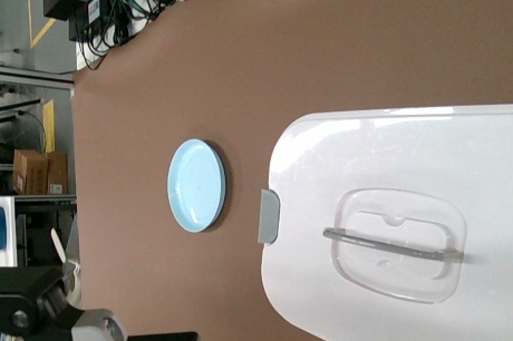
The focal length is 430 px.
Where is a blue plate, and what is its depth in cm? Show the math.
Pixel: (195, 177)
Edge pixels: (196, 139), (196, 232)
Size in pixels = 232 - 139 = 93 px
Physical size ~ 18.6 cm
Distance from the camera = focal length * physical size / size in pixels = 430 * 18.6 / 93 = 86.0 cm
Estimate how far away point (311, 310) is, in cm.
47.3
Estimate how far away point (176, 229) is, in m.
0.97
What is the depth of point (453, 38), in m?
0.48
